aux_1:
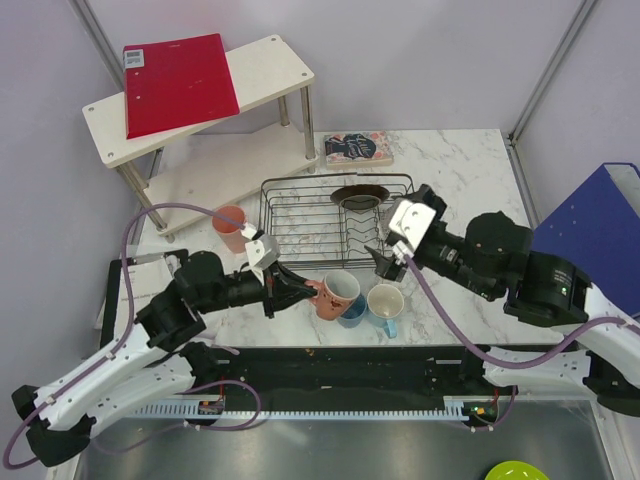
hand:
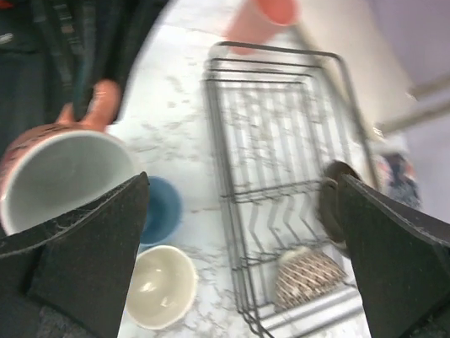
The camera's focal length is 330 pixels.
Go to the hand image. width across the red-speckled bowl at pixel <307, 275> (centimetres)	9.2
